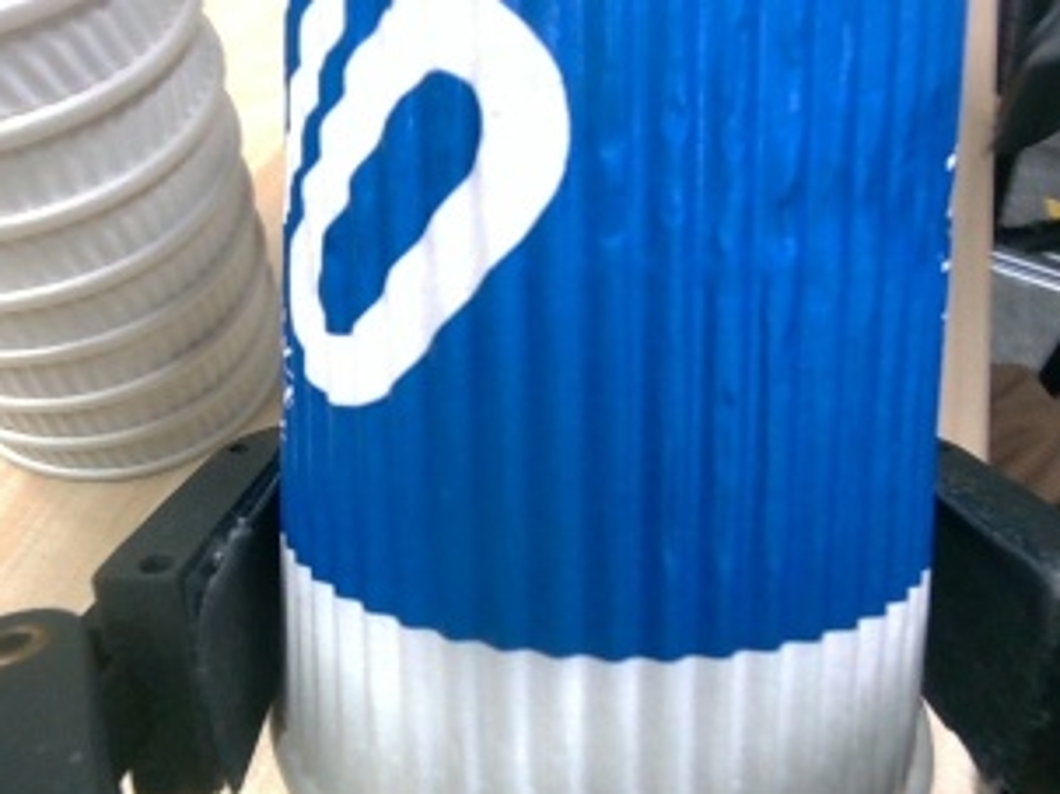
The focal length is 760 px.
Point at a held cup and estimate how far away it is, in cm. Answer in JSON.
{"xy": [606, 403], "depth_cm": 5.2}
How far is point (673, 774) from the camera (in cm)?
5.4
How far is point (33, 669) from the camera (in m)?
0.061
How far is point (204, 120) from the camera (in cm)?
13.2
